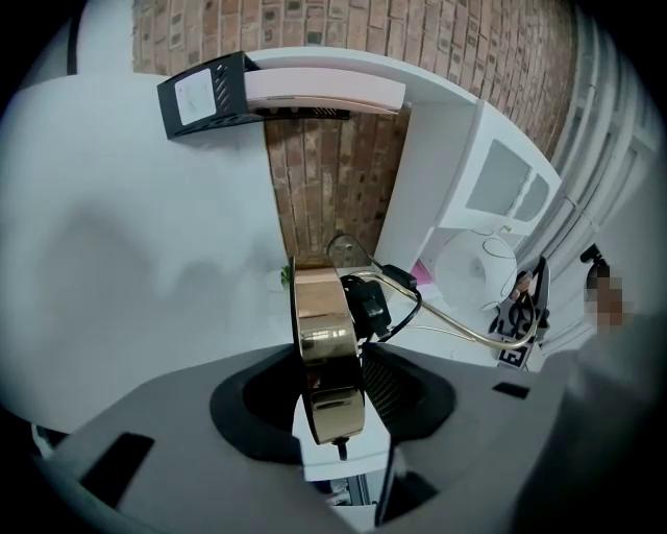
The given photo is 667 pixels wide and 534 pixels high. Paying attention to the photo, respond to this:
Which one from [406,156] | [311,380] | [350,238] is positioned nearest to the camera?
[311,380]

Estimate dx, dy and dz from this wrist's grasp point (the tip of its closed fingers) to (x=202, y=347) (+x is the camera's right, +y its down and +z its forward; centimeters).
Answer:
(-25.6, 9.9, 11.3)

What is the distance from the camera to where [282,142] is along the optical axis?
16.55 inches

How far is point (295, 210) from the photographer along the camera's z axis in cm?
61.7

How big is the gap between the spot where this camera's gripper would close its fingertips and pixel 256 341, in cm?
50.2

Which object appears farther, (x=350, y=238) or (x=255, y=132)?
(x=350, y=238)

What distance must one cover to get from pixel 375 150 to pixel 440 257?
1.922 feet

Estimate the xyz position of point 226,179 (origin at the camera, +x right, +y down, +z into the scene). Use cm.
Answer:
(-26.9, -21.4, 31.6)

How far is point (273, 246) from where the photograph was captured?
601mm

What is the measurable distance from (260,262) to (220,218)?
26.9 cm

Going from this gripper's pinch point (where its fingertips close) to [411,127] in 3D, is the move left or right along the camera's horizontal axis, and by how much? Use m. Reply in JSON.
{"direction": "right", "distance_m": 0.222}

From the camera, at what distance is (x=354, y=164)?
1.674ft

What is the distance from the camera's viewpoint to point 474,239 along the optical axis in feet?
1.666

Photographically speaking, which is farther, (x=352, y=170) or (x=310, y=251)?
(x=310, y=251)

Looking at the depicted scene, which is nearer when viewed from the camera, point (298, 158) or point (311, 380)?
point (311, 380)

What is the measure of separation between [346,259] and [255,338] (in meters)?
0.601

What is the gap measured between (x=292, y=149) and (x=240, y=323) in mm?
566

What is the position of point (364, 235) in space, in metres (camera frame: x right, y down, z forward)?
(0.144, -0.156, 0.772)

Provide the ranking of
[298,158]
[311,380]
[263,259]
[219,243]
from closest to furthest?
[311,380]
[219,243]
[298,158]
[263,259]

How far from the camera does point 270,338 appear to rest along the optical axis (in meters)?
0.577

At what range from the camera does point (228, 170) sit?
31.8cm

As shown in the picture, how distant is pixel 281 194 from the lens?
557 millimetres

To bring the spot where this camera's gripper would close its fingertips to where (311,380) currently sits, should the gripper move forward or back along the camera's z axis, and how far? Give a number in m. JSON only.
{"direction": "back", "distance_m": 0.023}

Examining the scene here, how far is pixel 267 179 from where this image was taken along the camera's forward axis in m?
0.435

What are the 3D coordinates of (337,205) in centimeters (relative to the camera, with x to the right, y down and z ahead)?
(0.7, -25.2, 63.3)

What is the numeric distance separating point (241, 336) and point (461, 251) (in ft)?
2.887

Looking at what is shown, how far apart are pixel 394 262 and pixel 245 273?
522 mm
